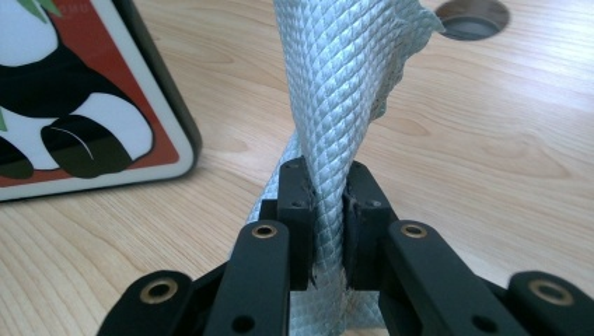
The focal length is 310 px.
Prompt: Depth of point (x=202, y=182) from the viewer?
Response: 7.6 inches.

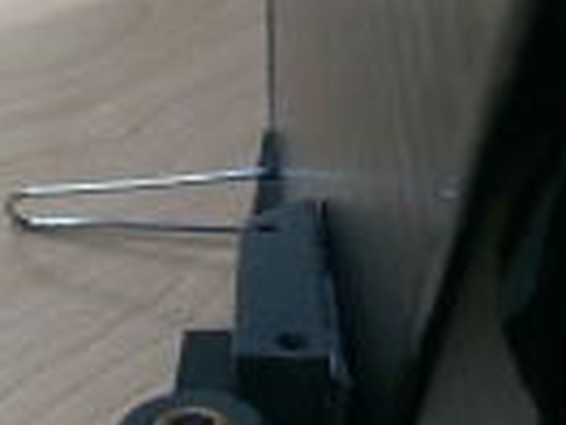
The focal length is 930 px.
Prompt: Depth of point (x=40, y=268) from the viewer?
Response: 9.8 inches.

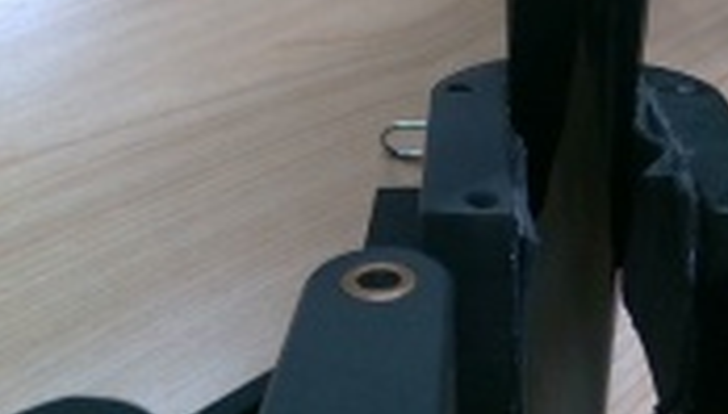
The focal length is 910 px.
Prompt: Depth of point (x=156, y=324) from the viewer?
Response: 10.1 inches.

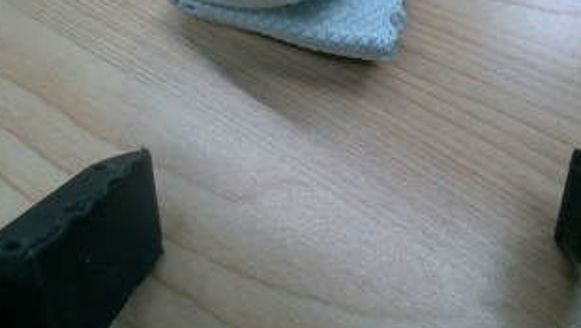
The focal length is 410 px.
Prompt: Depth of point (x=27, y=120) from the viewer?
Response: 4.4 inches.

